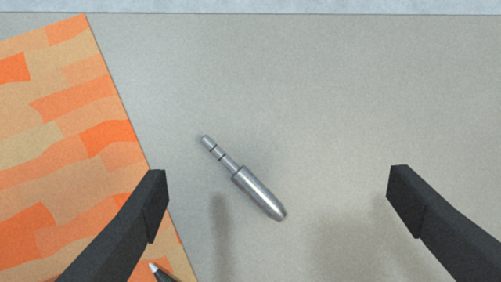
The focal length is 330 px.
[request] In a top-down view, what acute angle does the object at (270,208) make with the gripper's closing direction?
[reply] 46°
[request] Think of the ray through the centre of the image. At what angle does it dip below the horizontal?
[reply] 82°
